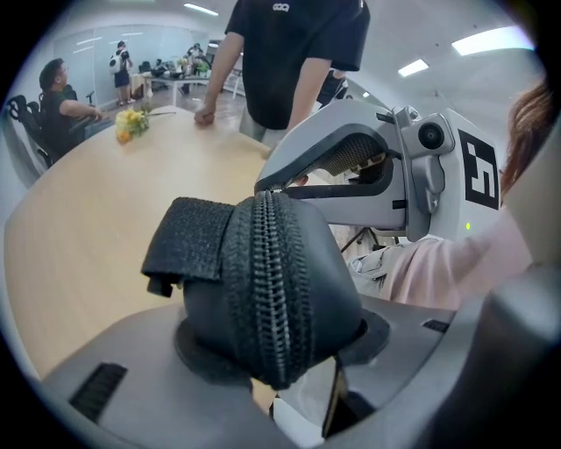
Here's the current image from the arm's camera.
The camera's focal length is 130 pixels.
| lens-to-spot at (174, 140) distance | 0.33 m. |
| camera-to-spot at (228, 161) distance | 0.37 m. |
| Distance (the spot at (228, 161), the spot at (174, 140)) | 0.21 m. |
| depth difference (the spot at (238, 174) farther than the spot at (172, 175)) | 0.09 m. |
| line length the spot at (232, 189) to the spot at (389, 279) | 0.36 m. |
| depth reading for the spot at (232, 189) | 0.32 m. |
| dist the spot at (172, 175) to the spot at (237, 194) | 0.18 m. |
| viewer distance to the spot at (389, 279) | 0.14 m. |
